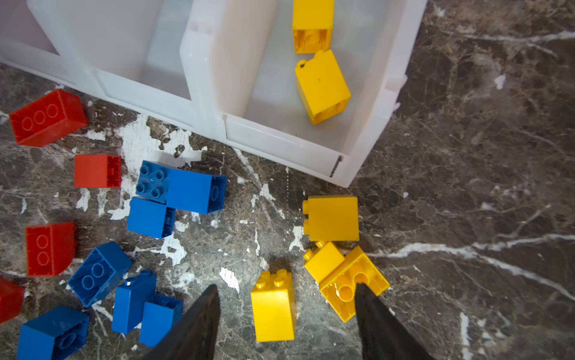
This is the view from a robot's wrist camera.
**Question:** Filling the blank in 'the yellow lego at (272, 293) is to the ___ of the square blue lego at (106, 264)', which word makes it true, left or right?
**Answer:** right

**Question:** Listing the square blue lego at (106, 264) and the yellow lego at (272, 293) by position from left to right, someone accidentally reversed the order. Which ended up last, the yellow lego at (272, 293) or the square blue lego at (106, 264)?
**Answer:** the square blue lego

